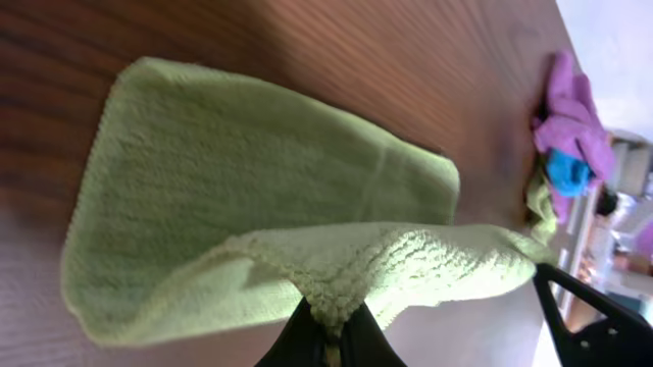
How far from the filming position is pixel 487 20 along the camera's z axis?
329 millimetres

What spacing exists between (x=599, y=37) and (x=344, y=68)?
2.086ft

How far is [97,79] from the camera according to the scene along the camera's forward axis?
0.390 feet

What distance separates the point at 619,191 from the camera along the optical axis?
1142mm

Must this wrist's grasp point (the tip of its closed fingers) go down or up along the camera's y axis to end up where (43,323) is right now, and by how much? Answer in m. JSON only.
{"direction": "down", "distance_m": 0.018}

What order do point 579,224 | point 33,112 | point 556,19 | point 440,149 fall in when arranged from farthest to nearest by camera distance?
point 579,224
point 556,19
point 440,149
point 33,112

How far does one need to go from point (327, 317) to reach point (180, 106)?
111mm

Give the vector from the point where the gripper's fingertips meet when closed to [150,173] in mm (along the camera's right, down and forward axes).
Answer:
(-73, -38, 42)

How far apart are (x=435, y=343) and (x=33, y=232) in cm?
39.7

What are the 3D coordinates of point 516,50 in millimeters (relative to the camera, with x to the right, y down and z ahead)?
(228, -162, 399)

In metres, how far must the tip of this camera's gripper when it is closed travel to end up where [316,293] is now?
0.017

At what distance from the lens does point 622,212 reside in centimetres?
114.7

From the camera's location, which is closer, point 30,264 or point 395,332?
point 30,264

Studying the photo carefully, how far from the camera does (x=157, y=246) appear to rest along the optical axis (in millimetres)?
144

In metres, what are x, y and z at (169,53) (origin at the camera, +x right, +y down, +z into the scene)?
(-0.065, -0.053, 0.134)

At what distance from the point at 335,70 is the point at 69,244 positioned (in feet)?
0.511

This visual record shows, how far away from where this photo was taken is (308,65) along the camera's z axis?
0.184 meters

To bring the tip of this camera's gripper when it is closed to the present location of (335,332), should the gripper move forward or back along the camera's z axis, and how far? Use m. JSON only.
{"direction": "back", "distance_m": 0.022}

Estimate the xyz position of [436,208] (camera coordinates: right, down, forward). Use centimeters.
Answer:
(10.3, 2.3, 31.8)

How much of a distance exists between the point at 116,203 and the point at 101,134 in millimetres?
28

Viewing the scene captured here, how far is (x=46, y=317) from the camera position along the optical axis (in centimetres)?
12.2

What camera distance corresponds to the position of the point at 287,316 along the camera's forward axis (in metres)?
0.206

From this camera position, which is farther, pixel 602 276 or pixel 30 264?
pixel 602 276

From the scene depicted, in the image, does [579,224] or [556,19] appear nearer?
[556,19]

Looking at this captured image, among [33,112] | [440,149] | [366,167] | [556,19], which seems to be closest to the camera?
[33,112]

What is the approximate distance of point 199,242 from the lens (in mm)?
158

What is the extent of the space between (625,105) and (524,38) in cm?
68.5
